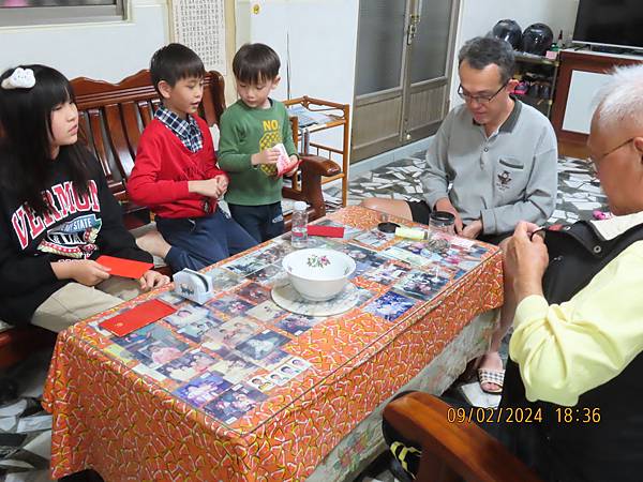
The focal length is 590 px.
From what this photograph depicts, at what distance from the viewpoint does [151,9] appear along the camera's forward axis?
106 inches

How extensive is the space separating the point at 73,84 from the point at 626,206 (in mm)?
2040

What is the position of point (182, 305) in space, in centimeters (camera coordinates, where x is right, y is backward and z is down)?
(-35, -149, 16)

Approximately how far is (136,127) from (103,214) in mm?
662

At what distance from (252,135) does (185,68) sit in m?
0.41

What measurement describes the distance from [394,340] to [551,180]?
120 cm

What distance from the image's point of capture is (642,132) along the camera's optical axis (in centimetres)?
98

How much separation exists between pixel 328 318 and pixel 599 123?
74 cm

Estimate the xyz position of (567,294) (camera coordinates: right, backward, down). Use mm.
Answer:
(470, -1128, 101)

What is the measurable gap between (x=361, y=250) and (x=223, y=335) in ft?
2.07

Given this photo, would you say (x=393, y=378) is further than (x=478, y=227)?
No

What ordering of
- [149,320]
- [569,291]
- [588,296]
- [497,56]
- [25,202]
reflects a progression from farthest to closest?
[497,56]
[25,202]
[149,320]
[569,291]
[588,296]

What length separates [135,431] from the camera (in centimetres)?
125

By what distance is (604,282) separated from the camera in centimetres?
92

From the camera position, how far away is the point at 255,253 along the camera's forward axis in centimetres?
180

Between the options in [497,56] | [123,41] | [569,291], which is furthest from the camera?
[123,41]

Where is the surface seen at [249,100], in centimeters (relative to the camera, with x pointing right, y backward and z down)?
(-28, -232, -55)

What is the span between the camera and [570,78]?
16.3 ft

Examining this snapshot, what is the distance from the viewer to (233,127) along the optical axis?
2354 millimetres

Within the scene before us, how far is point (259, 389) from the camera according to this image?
3.90ft

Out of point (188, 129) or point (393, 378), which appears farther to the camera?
point (188, 129)

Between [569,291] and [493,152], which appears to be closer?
[569,291]

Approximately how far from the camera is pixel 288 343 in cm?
135
